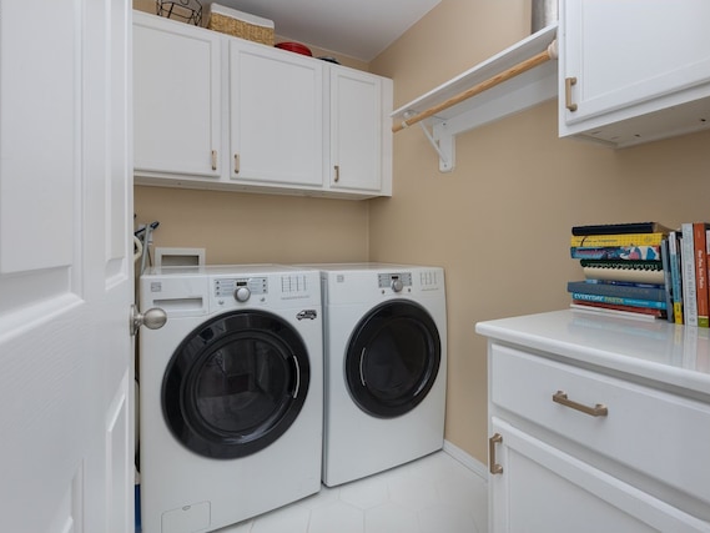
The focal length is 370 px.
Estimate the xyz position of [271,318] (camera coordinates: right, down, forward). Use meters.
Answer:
(-0.35, 0.22, 1.50)

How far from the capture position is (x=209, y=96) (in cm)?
175

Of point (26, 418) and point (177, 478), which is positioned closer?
point (26, 418)

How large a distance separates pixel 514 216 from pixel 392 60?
1.39m

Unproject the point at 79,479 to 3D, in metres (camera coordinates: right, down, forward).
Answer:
(-0.31, 0.24, 0.40)

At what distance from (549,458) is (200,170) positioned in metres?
1.75

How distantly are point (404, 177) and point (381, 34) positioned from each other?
2.91 ft

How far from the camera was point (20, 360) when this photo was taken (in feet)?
0.85

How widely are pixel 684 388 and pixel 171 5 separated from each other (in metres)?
2.53

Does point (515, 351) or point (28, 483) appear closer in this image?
point (28, 483)

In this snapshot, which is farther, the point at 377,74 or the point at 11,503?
the point at 377,74

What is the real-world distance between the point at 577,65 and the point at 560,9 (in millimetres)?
185

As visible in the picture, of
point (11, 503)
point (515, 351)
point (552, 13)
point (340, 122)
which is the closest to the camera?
point (11, 503)

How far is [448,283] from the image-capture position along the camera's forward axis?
6.49ft

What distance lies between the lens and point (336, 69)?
210cm

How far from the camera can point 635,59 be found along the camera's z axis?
94 centimetres

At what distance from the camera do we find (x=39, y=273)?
31 centimetres

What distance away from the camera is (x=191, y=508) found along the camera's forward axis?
1.37 m

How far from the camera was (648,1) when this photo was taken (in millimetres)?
912

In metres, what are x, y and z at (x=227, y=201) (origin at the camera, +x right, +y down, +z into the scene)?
(-0.77, -0.39, 2.16)

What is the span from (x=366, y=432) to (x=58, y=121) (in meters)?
1.69

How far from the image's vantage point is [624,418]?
0.73 metres

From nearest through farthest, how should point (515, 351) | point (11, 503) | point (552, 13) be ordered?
point (11, 503)
point (515, 351)
point (552, 13)
